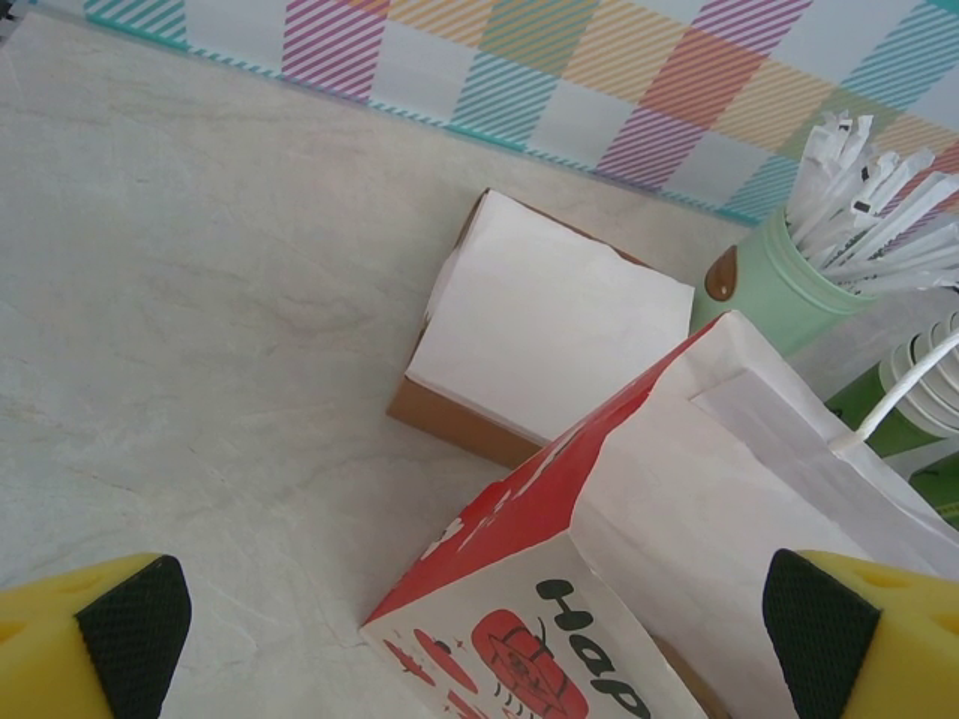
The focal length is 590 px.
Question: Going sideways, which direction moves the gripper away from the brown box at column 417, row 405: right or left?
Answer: right

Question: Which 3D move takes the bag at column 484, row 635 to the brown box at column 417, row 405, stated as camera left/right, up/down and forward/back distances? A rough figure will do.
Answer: left 4cm; up 7cm; forward 20cm

